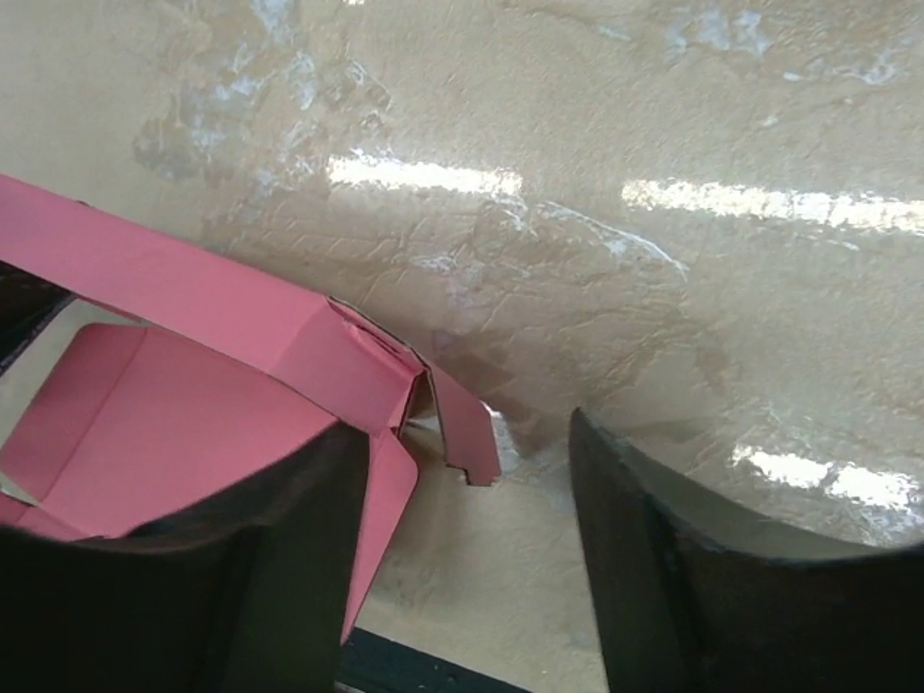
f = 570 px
**Question:** How far forward is the paper box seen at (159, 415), measured from the fingertips along where the gripper points? Roughly is fine. Tell me briefly.
**Answer:** Something like 39 millimeters.

**Question:** Can you confirm the paper box lies to the right of the end effector?
**Answer:** nope

